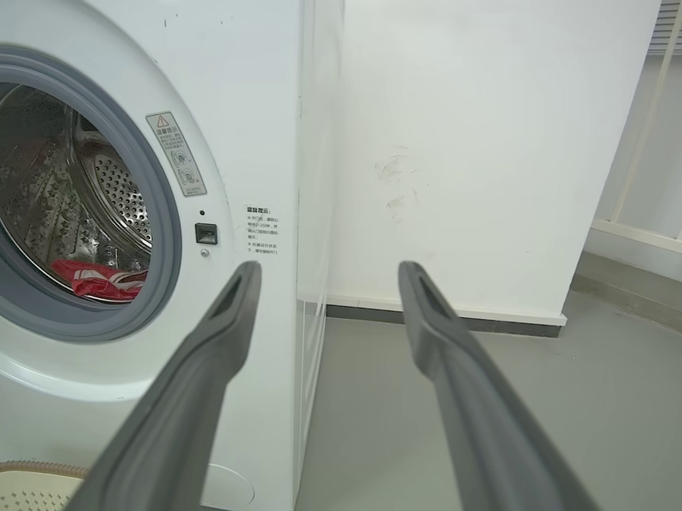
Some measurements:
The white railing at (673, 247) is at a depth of 1271 mm.
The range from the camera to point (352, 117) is 889 mm.
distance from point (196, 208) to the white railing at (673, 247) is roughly 1632 mm
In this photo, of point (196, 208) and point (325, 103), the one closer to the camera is point (196, 208).
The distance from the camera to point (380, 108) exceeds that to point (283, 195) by 556 mm.
